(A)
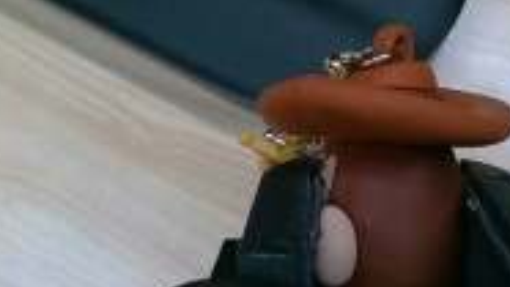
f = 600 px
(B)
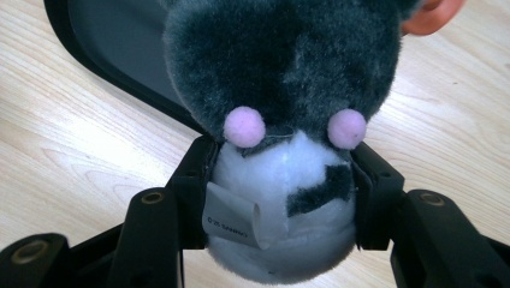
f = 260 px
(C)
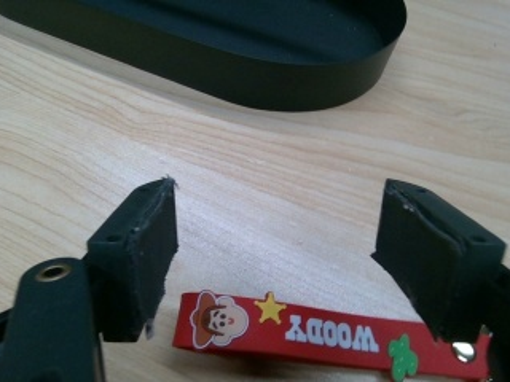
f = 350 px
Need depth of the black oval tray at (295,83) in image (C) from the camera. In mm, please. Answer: 172 mm.
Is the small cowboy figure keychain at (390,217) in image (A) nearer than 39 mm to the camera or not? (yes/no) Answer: No.
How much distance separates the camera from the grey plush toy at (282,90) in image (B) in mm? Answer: 72 mm.
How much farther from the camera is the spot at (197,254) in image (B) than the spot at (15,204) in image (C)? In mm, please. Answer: 121 mm.
